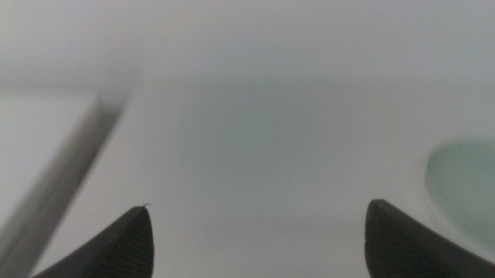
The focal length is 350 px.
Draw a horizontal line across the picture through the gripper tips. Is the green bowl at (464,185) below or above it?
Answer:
In the picture, the green bowl at (464,185) is above the gripper tips.
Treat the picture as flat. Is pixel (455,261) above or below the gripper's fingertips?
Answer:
Pixel (455,261) appears below the gripper's fingertips in the picture.
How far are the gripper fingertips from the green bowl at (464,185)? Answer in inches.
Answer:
15.0 in in a straight line.
